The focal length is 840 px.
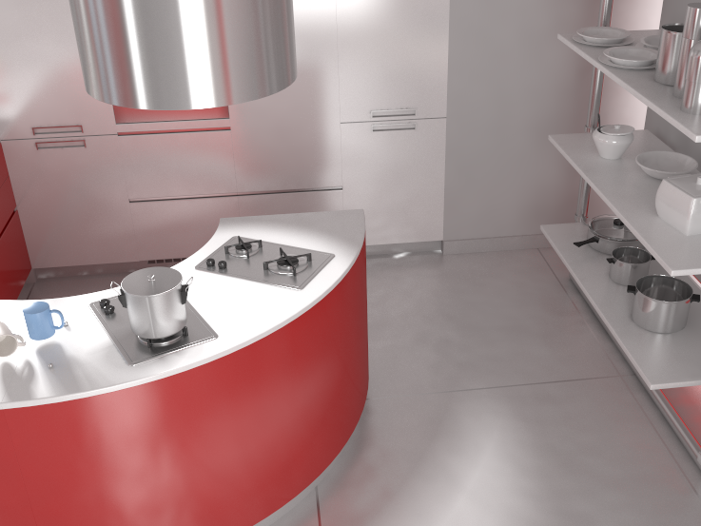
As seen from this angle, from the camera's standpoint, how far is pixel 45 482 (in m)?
2.65

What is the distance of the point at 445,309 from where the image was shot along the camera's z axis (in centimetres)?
458

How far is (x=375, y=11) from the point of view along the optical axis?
4450 mm

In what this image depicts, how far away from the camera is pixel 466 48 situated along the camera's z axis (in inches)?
180

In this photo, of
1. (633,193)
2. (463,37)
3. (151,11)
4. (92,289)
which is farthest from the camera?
(92,289)

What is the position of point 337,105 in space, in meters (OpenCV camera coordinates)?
(-0.07, -0.86, 4.66)

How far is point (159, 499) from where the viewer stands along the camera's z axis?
110 inches

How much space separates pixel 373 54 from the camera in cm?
455

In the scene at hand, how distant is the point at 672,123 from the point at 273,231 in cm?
159

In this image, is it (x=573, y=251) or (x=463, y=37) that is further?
(x=463, y=37)

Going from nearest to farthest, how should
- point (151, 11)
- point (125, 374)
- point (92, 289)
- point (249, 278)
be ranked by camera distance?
point (151, 11) → point (125, 374) → point (249, 278) → point (92, 289)

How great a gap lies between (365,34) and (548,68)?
1042 millimetres

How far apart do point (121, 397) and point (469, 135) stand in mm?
2859

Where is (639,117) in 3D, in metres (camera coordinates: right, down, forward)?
(1.69, -0.85, 4.87)

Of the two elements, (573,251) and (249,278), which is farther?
(573,251)

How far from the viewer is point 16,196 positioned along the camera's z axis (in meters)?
4.73

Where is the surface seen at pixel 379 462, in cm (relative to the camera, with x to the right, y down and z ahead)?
(12, 84, 350)

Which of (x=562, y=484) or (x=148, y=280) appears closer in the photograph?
(x=148, y=280)

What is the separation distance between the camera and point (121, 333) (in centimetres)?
281

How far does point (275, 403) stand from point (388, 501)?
70cm

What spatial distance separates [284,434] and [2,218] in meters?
2.30

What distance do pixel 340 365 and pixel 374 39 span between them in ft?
6.62

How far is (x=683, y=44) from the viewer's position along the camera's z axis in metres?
3.04
